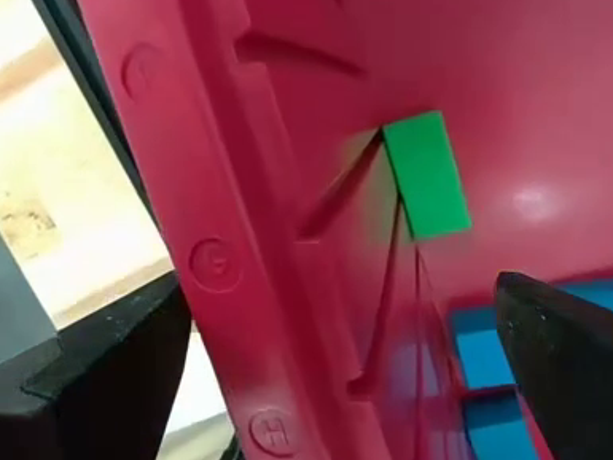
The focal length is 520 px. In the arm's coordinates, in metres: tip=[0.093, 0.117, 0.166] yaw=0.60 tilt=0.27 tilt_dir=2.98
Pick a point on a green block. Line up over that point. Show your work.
Green block: pixel (424, 174)
Spot straight below the gripper: (381, 185)
Error right in the image: about 0.021 m
Error up in the image: about 0.008 m
Image right, in the arm's axes = (cos(yaw), sin(yaw)) = (cos(0.60), sin(0.60)) = (0.825, 0.565)
Image up, in the arm's axes = (-sin(yaw), cos(yaw)) = (-0.565, 0.825)
Move = error right * image right + error up * image up = 0.021 * (0.825, 0.565) + 0.008 * (-0.565, 0.825) = (0.013, 0.018) m
New position = tip + move = (0.093, 0.117) + (0.013, 0.018) = (0.106, 0.135) m
Distance to move = sqrt(0.013^2 + 0.018^2) = 0.022 m
Already lined up (within 0.02 m)? 0.022 >= 0.02, so no
